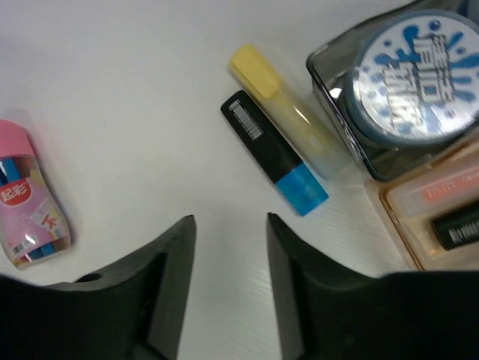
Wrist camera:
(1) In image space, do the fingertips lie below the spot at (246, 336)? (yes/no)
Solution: No.
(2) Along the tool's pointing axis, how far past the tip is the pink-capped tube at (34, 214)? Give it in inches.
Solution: 2.1
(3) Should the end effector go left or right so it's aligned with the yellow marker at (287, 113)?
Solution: right
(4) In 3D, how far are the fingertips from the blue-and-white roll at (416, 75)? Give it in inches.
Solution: 4.5
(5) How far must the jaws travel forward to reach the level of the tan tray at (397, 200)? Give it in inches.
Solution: 1.6
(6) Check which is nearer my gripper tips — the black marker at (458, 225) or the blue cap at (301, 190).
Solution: blue cap
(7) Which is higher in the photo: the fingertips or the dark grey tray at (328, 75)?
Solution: The dark grey tray at (328, 75).
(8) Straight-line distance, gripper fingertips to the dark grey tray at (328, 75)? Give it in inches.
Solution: 3.6
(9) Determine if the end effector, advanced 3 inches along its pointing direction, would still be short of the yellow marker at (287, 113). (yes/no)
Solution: Yes.
